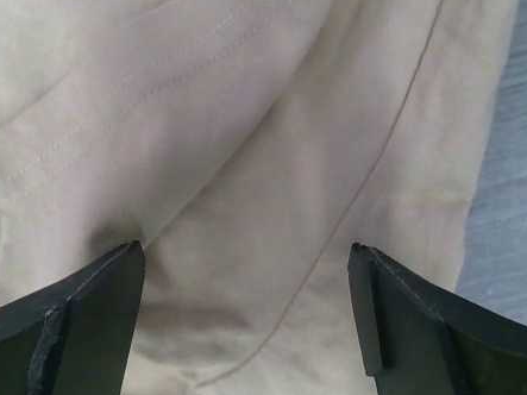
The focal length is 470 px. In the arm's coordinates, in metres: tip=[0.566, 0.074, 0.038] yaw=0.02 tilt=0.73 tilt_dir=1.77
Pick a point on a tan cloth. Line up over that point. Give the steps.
Tan cloth: at (249, 94)
Going straight down, the gripper lands at: (253, 244)
Gap right in the picture ≈ -0.001 m
Gap up in the picture ≈ 0.051 m
Picture right, in the arm's axes = (cos(yaw), sin(yaw)) = (cos(0.02), sin(0.02)) = (1.000, 0.020)
Picture up, in the arm's axes = (-sin(yaw), cos(yaw)) = (-0.020, 1.000)
Move = gap right * picture right + gap up * picture up = -0.001 * (1.000, 0.020) + 0.051 * (-0.020, 1.000) = (-0.002, 0.051) m
Target = tip + move = (0.566, 0.074) + (-0.002, 0.051) = (0.564, 0.125) m
Length of the move = sqrt((-0.002)^2 + 0.051^2) = 0.051 m
Lined up before the move (within 0.02 m)? 0.051 >= 0.02, so no
